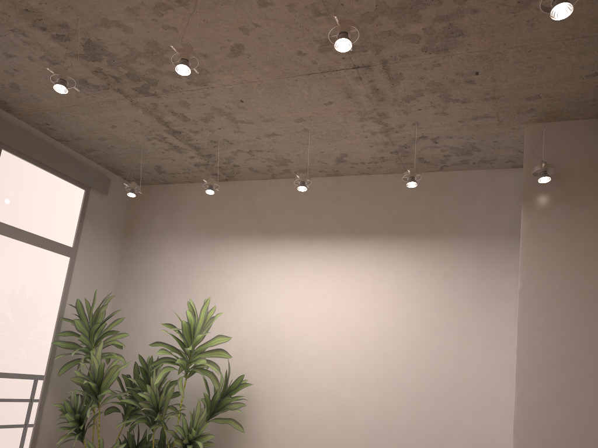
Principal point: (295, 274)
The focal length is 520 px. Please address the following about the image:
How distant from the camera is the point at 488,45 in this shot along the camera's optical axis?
9.06ft

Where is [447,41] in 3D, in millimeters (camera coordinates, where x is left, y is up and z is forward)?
(-816, 1252, 2767)

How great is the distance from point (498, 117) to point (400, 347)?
187 cm

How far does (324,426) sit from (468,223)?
2.04 m

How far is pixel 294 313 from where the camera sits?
4615 mm

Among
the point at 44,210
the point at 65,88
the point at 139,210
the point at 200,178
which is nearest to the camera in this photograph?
the point at 65,88

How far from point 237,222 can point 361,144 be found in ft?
5.15

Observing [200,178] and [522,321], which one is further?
[200,178]

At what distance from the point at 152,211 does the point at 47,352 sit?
1.77m

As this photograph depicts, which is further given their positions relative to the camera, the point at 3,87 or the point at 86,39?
the point at 3,87

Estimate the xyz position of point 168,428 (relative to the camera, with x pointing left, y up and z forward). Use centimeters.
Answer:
(119, -146, 485)

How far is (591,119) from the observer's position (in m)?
3.32

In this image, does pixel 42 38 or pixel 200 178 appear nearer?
pixel 42 38

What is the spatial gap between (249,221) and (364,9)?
105 inches

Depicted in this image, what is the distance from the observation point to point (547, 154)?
3.38 metres

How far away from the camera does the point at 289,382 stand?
4480 millimetres

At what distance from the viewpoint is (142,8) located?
282 centimetres

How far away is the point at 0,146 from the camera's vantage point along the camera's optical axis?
425cm

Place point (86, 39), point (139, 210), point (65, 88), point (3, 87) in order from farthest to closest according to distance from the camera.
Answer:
point (139, 210)
point (3, 87)
point (86, 39)
point (65, 88)

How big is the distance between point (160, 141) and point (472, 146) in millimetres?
2595

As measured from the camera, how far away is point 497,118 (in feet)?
11.3

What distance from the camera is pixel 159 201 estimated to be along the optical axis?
18.2ft

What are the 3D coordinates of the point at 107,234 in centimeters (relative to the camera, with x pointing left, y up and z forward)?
(196, 41, 539)
